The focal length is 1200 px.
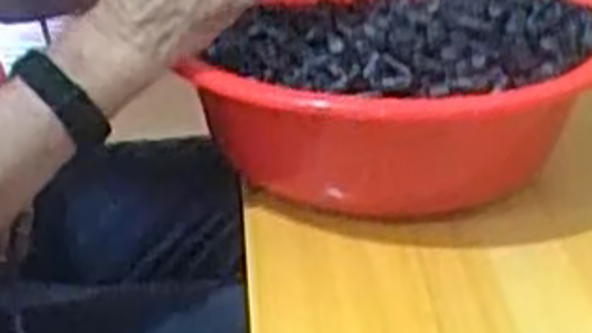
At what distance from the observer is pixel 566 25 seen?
32.45 inches

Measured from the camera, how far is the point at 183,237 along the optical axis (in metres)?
1.074

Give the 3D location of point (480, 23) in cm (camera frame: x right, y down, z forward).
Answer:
(11.9, -9.2, 77.8)

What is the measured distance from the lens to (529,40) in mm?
779

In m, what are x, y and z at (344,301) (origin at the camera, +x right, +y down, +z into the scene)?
(0.032, 0.089, 0.791)

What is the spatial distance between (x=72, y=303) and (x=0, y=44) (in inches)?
13.67

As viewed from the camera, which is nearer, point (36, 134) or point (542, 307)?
point (36, 134)

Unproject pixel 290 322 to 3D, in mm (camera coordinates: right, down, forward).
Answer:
(-4, 104, 798)

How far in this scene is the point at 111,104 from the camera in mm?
771

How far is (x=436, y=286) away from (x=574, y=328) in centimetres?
10.1

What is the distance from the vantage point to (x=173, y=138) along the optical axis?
43.15 inches

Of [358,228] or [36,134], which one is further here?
[358,228]

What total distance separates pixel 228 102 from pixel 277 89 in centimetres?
4.4

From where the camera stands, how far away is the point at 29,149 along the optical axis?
2.336 ft

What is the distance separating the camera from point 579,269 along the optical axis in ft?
2.591

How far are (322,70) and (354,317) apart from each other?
162mm

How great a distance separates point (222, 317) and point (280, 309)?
0.155 feet

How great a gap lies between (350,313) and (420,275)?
0.052m

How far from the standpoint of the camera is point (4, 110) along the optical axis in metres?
0.708

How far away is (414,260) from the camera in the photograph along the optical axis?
2.595 feet
